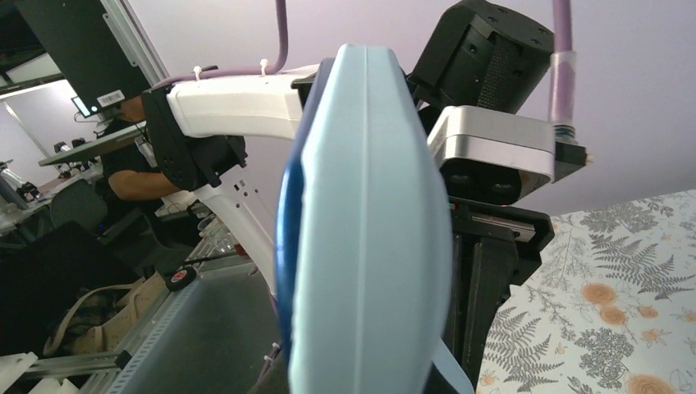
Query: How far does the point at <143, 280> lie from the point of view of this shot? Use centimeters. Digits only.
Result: 132.0
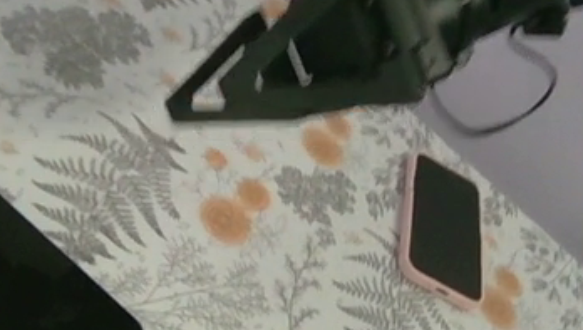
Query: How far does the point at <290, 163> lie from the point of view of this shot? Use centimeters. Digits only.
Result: 59.8
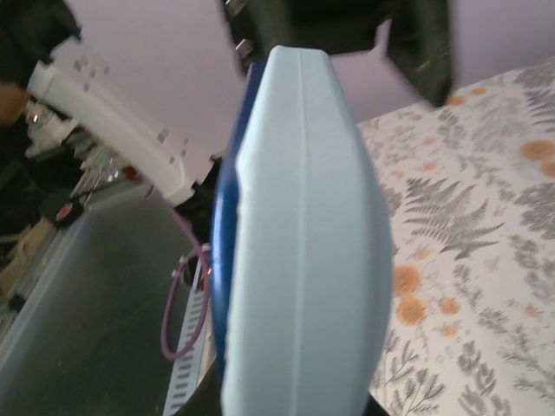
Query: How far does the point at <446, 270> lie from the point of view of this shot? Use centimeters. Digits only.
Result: 40.6
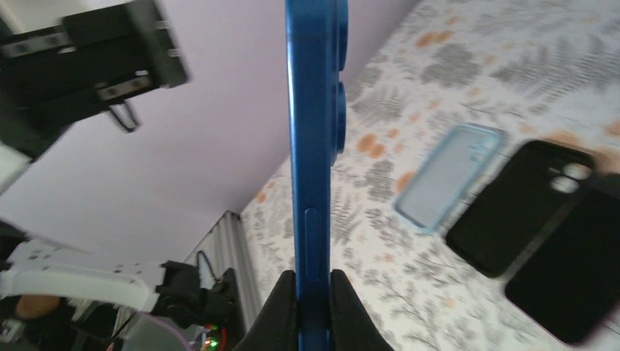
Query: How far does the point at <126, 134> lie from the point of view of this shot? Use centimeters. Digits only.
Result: 68.5
